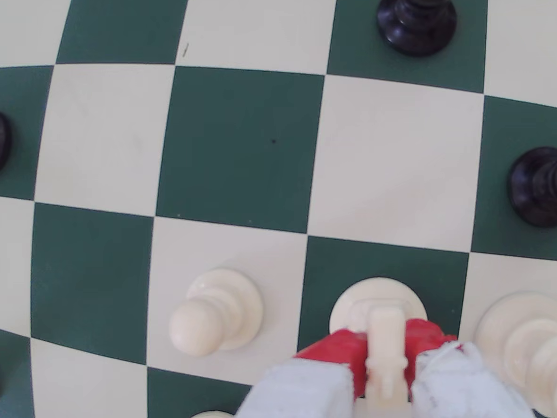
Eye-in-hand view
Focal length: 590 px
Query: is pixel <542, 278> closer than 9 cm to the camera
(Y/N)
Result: N
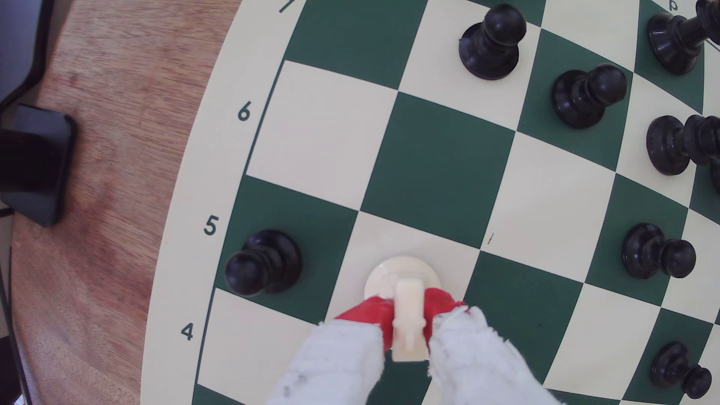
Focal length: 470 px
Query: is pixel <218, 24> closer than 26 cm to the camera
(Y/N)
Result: Y
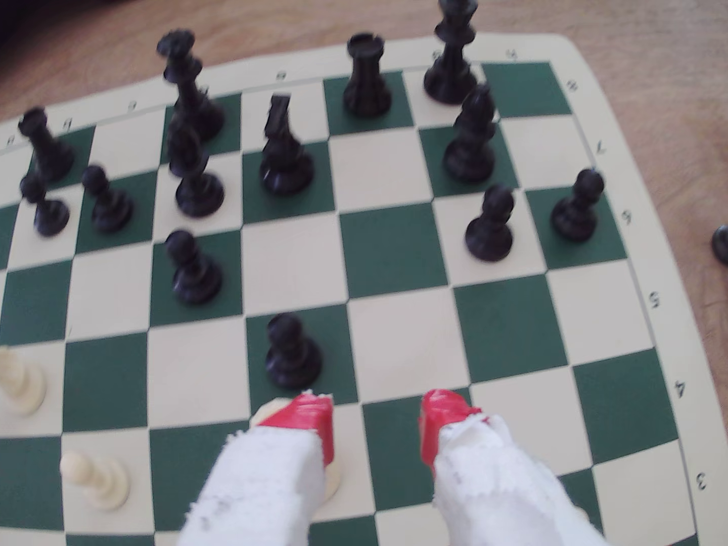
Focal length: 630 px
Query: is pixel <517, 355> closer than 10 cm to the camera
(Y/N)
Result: N
